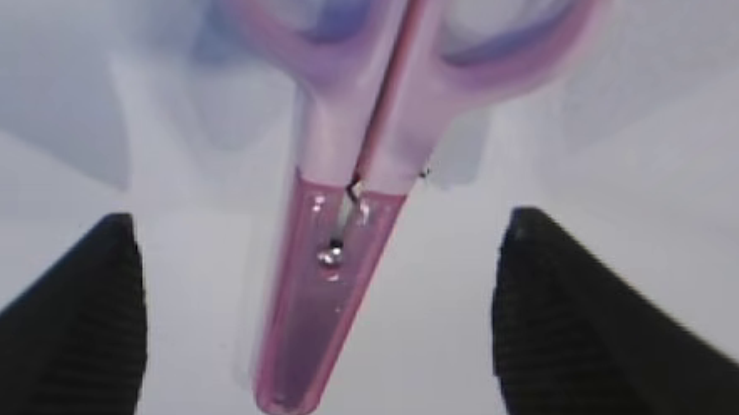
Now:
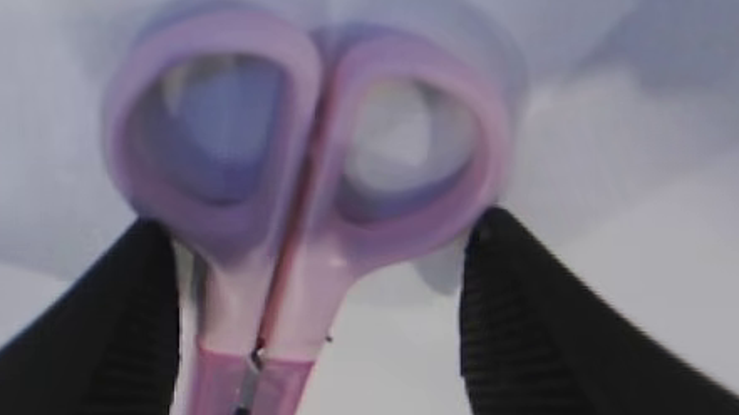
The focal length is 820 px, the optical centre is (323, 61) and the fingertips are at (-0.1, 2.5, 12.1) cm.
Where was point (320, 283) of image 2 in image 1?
[418, 120]
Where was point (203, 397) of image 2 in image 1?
[300, 225]
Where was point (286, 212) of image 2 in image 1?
[390, 45]
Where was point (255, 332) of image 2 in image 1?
[353, 164]
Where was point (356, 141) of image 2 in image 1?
out of view
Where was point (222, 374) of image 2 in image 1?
[319, 204]
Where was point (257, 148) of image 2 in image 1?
out of view
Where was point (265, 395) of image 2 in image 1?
[358, 228]
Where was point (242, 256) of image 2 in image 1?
[343, 89]
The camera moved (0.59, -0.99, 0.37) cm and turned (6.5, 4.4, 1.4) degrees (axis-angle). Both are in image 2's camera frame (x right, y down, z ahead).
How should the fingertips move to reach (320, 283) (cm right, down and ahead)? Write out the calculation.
Same point in image 1: (418, 120)
Lens distortion: small
With the camera's turn undone = (418, 120) rotated by (-6.5, -4.4, -1.4) degrees = (358, 212)
Disparity in y = 212 - 283 = -71 px
Pixels from centre = 212 - 61 = 151 px
Depth = (focal length * move down - pixels from centre * move ahead) / disparity = (820 * (-0.99) - 151 * 0.37) / (-71) = (-811.8 - 55.87) / (-71) = -867.67 / (-71) = 12.2 cm
Right of the camera = (x - centre x) * depth / focal length = (320 - 323) * 12.2 / 820 = 0.0 cm
Down from the camera = (y - centre y) * depth / focal length = (283 - 61) * 12.2 / 820 = 3.3 cm
Offset = (right, down, depth) - fingertips = (0.0, 3.3, 12.2) - (-0.1, 2.5, 12.1) = (0.1, 0.8, 0.1) cm
If I closed now, would that point be between the fingertips? yes
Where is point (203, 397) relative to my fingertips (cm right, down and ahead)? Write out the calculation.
Same point in image 1: (300, 225)
Lens distortion: small
With the camera's turn undone = (300, 225) rotated by (-6.5, -4.4, -1.4) degrees = (240, 327)
Disparity in y = 327 - 397 = -70 px
Pixels from centre = 327 - 61 = 266 px
Depth = (focal length * move down - pixels from centre * move ahead) / disparity = (820 * (-0.99) - 266 * 0.37) / (-70) = (-811.8 - 98.42) / (-70) = -910.22 / (-70) = 13.0 cm
Right of the camera = (x - centre x) * depth / focal length = (203 - 323) * 13.0 / 820 = -1.9 cm
Down from the camera = (y - centre y) * depth / focal length = (397 - 61) * 13.0 / 820 = 5.3 cm
Offset = (right, down, depth) - fingertips = (-1.9, 5.3, 13.0) - (-0.1, 2.5, 12.1) = (-1.8, 2.8, 0.9) cm
If I closed now, would that point be between the fingertips? no
